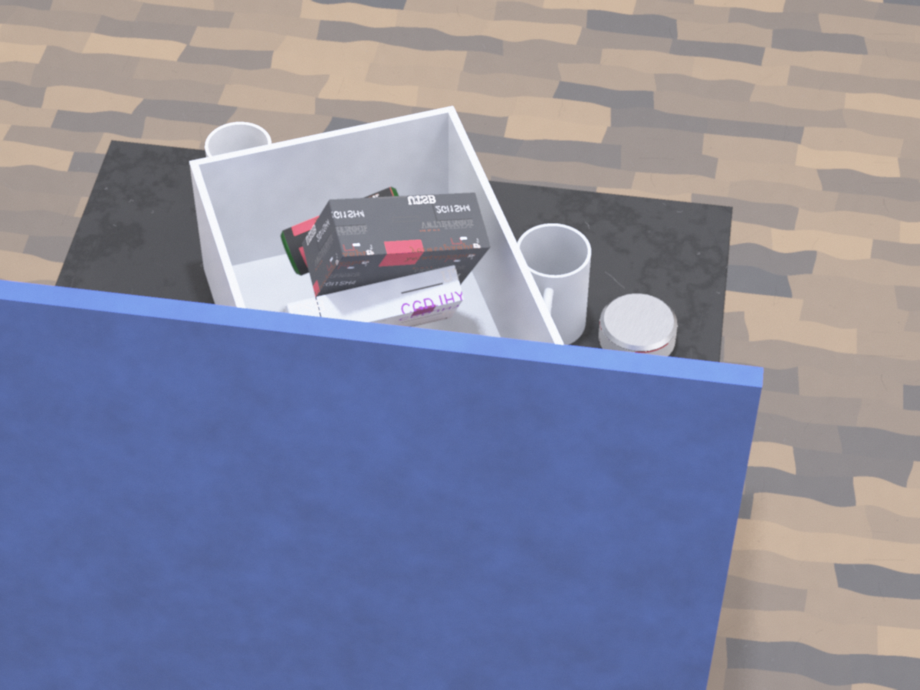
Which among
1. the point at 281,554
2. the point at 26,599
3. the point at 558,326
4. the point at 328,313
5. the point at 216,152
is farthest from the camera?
the point at 216,152

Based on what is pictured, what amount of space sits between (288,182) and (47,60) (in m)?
1.44

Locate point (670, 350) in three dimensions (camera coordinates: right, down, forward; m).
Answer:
(0.232, 0.006, 2.190)

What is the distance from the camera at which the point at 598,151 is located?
132.27 inches

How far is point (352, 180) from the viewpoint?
7.351 ft

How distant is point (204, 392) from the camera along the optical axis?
1629 mm

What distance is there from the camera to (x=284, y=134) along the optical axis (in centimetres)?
338.4

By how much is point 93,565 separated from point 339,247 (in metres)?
0.40

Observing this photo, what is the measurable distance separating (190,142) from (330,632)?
165.1 cm

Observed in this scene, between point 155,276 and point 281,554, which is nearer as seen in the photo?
point 281,554

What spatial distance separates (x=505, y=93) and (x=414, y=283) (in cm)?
144.5

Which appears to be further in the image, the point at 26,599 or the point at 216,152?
the point at 216,152

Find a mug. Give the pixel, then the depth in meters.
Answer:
(566, 262), 2.207 meters

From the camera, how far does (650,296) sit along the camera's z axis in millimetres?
2210

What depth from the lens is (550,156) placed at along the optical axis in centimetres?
335.0

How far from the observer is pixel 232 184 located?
2.19m

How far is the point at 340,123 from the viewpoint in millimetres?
3404

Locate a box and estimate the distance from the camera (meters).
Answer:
[391, 300], 2.056 meters

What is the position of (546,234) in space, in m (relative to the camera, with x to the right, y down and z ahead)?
(0.095, -0.122, 2.179)
